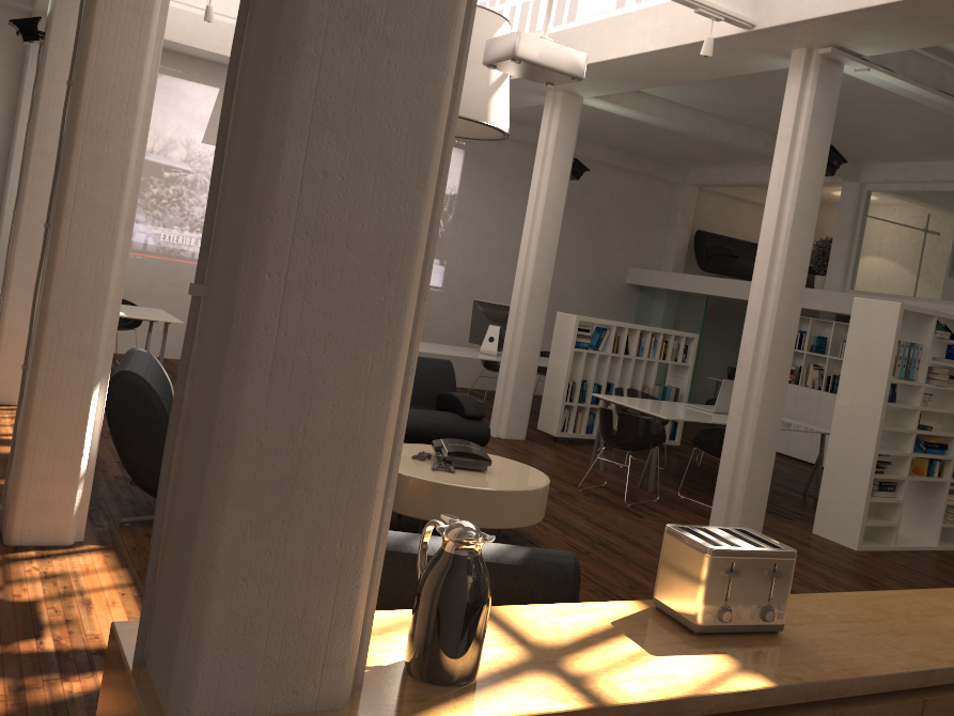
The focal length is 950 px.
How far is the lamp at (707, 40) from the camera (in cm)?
889.8
